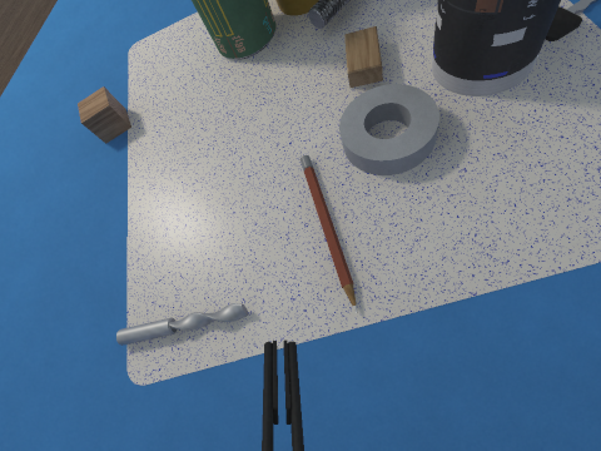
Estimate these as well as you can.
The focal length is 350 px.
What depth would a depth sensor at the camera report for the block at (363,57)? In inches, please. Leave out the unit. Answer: 11.2
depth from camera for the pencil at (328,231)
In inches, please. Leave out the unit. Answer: 9.5
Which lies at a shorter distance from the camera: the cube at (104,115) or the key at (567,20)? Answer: key
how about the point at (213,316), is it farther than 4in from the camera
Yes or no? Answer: yes
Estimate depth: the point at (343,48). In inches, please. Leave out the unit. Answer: 12.6
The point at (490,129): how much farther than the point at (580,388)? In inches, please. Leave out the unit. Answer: 2.7
